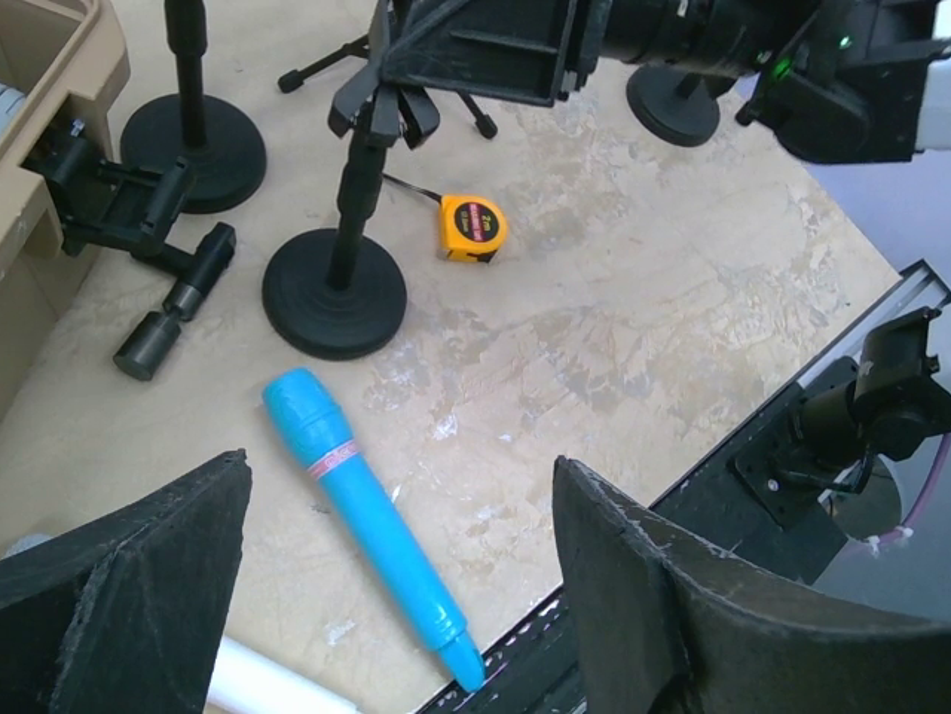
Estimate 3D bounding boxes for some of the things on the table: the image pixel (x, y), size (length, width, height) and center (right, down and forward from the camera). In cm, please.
- blue flashlight: [308, 420], [22.8, 3.7, 4.0], [-6.6, 11.3, 41.1] cm

